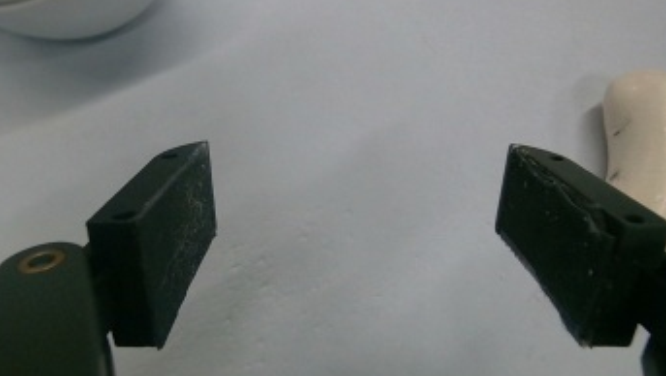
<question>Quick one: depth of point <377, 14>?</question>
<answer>around 8.0 inches</answer>
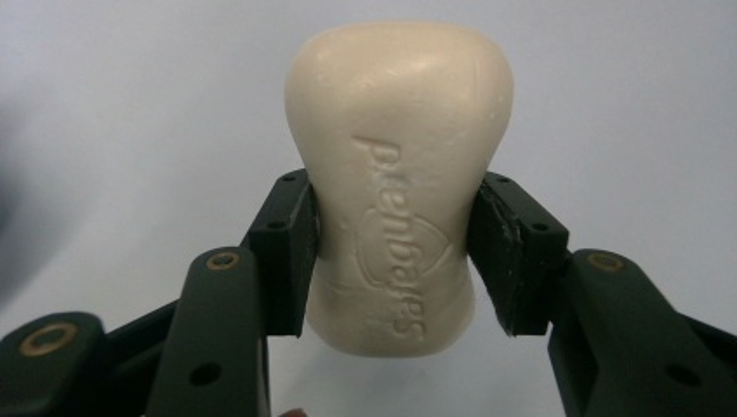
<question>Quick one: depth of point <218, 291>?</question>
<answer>around 2.6 inches</answer>
